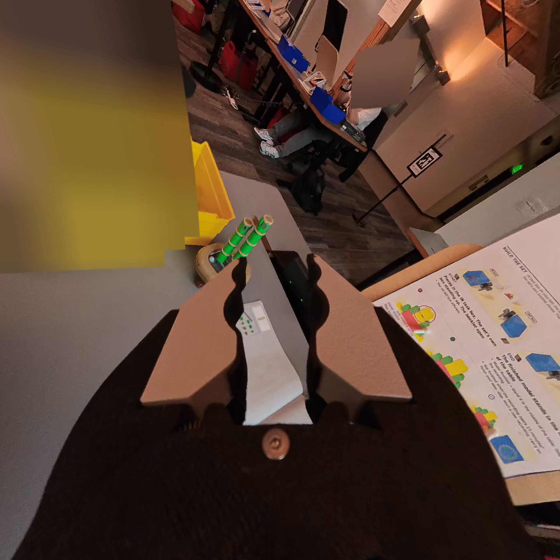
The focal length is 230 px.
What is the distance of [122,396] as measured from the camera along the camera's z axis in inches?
2.49

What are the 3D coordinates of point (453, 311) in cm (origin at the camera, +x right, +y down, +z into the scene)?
(27.3, 4.9, 37.0)

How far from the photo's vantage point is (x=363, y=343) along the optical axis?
7.8 cm

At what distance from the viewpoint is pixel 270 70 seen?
3.99 meters

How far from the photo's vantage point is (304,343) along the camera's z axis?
50.7cm

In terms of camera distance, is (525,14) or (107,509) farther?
(525,14)

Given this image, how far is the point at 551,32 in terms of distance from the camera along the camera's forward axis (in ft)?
10.83

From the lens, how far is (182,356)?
0.07m

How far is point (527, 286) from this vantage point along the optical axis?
331 millimetres

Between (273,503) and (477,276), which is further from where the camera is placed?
(477,276)

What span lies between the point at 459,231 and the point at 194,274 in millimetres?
4486

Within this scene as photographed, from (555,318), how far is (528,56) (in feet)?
24.36

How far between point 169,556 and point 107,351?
337 mm

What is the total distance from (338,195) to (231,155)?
172.5 cm

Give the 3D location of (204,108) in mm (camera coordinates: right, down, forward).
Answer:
(-744, -1701, 2328)

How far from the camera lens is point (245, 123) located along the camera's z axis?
2720 millimetres
